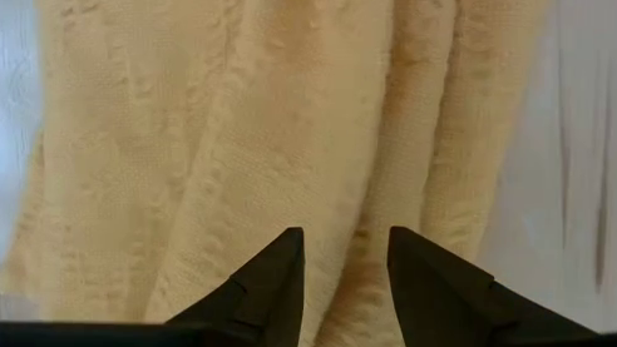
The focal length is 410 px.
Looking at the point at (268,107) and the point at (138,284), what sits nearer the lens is the point at (268,107).
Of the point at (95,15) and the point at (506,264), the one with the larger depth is the point at (95,15).
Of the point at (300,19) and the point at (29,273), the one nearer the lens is the point at (300,19).
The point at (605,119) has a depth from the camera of 12.7 centimeters.
